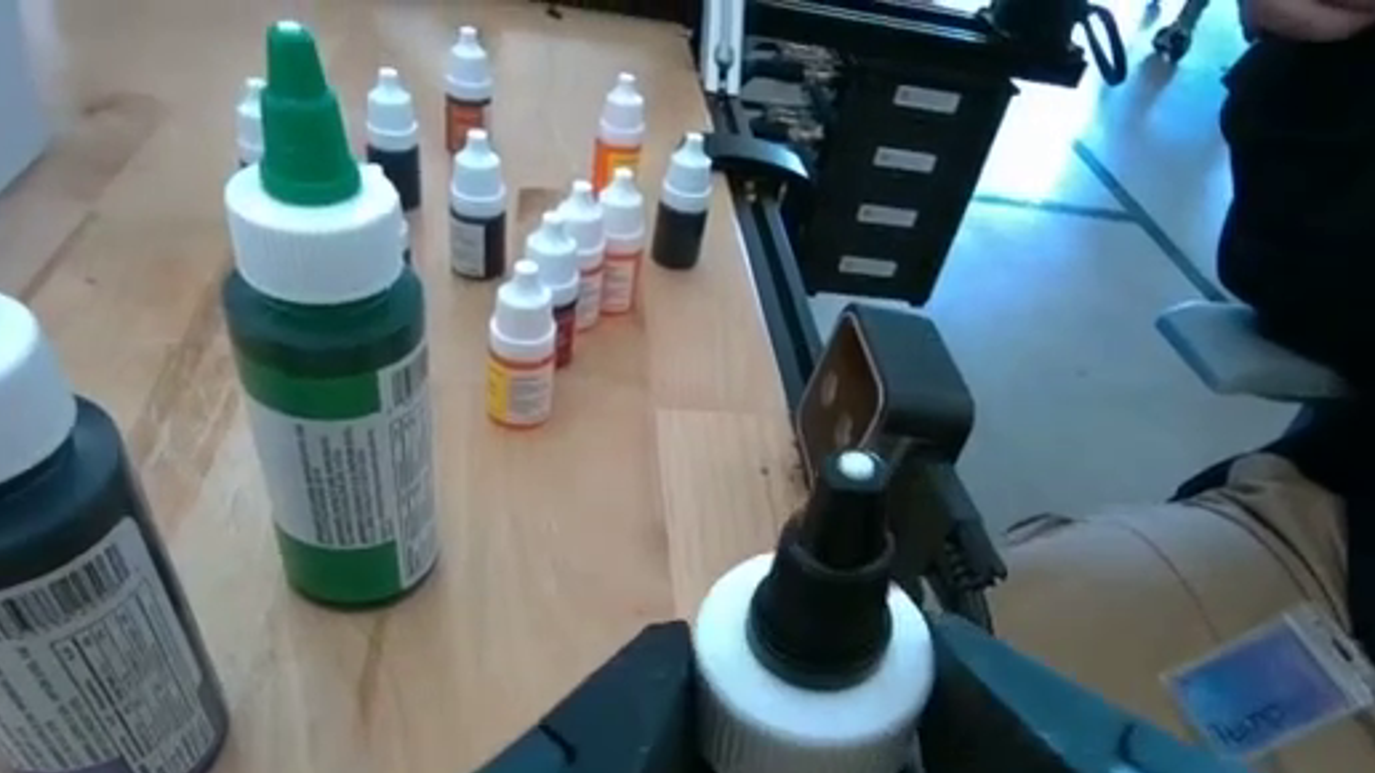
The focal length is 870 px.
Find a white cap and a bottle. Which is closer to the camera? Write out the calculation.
White cap: pixel (393, 123), depth ~ 31.3 cm
Bottle: pixel (321, 289), depth ~ 14.5 cm
Compare the depths: 14.5 < 31.3
Closer: bottle
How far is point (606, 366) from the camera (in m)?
0.286
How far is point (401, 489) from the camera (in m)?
0.182
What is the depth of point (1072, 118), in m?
3.305
